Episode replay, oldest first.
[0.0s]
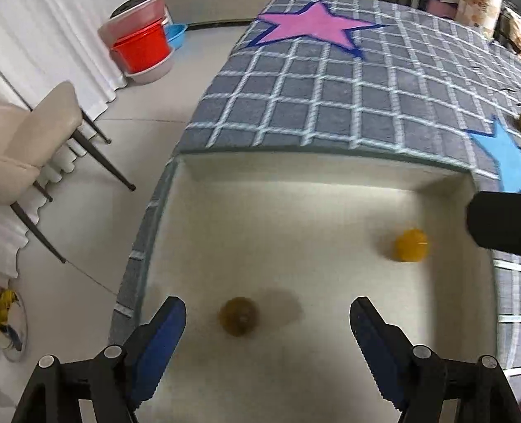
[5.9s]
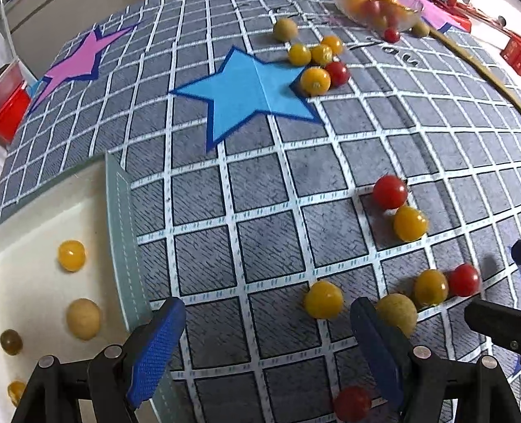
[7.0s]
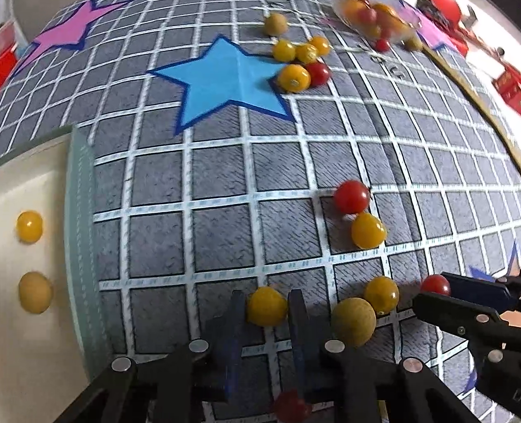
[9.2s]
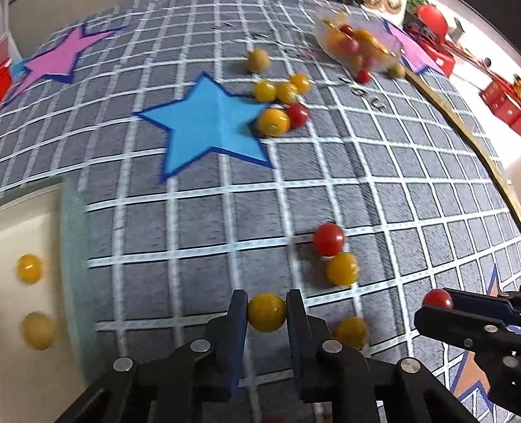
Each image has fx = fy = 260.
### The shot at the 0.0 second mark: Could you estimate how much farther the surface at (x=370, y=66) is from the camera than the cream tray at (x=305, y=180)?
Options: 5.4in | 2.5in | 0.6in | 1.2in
2.5in

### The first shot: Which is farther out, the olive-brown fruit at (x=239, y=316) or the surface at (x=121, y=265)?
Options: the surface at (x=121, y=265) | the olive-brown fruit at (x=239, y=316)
the surface at (x=121, y=265)

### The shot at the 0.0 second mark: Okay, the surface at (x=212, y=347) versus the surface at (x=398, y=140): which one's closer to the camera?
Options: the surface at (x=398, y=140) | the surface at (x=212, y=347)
the surface at (x=212, y=347)

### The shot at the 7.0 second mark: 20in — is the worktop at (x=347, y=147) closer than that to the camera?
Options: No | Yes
Yes

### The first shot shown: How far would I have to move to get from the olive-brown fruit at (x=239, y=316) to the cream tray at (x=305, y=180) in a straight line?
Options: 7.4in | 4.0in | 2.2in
4.0in

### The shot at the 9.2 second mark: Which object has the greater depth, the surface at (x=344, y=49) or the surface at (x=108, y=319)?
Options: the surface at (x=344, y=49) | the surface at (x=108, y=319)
the surface at (x=344, y=49)

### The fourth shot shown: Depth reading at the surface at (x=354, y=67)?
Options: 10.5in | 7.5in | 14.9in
10.5in

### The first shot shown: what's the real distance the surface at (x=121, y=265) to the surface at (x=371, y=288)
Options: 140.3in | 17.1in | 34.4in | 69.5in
34.4in

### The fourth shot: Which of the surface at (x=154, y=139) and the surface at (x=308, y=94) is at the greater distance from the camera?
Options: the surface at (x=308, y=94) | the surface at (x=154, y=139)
the surface at (x=308, y=94)

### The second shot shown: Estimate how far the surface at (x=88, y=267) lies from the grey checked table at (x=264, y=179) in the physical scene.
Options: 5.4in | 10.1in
5.4in

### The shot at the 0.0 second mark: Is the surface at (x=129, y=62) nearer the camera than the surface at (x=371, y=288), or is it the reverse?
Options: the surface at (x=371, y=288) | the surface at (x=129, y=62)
the surface at (x=371, y=288)

